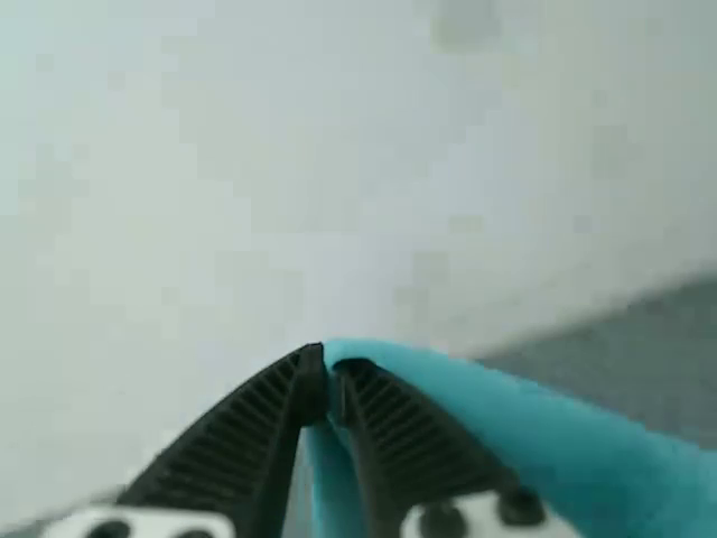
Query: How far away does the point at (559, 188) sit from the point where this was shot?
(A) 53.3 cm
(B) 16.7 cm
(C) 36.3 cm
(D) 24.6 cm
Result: (A) 53.3 cm
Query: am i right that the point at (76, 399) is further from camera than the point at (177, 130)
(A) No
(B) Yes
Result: (B) Yes
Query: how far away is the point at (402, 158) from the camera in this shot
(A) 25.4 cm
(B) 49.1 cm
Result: (B) 49.1 cm
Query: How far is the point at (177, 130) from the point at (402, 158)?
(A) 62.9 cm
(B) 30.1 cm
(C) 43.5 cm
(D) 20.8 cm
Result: (D) 20.8 cm
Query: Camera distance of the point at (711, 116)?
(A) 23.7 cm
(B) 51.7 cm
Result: (B) 51.7 cm
